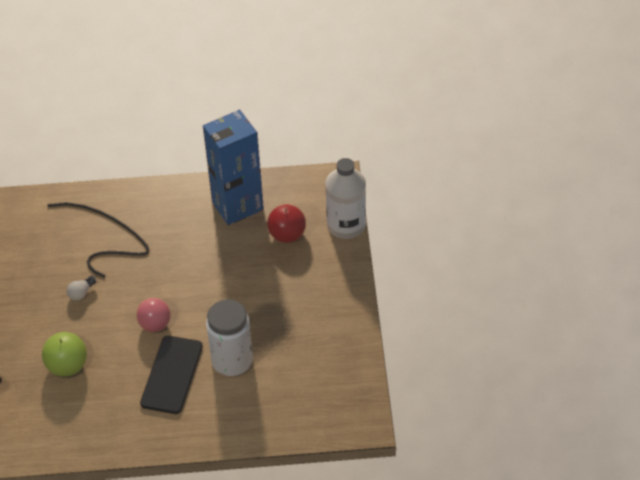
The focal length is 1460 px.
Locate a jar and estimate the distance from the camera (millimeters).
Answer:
[229,337], 2280 millimeters

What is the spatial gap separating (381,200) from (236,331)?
4.143ft

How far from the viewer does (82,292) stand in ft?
8.040

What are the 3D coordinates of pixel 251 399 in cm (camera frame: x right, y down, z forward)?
(-11.0, 25.6, 233.8)

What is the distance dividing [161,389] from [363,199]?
47.4 centimetres

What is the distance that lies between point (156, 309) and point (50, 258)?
0.258 meters

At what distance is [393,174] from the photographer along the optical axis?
353.5cm

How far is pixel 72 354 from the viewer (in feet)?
7.644

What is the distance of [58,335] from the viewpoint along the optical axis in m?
2.347

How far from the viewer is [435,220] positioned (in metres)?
3.441

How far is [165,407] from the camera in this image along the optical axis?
2322 millimetres

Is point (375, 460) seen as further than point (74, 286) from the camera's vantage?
Yes

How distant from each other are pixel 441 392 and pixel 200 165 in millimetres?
867

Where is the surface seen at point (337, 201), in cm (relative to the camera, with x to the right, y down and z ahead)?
(3.0, -6.5, 246.9)

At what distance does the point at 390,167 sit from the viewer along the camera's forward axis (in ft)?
11.646

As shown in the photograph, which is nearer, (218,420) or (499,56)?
(218,420)

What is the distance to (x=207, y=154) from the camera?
2.491 m

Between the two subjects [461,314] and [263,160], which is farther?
[263,160]
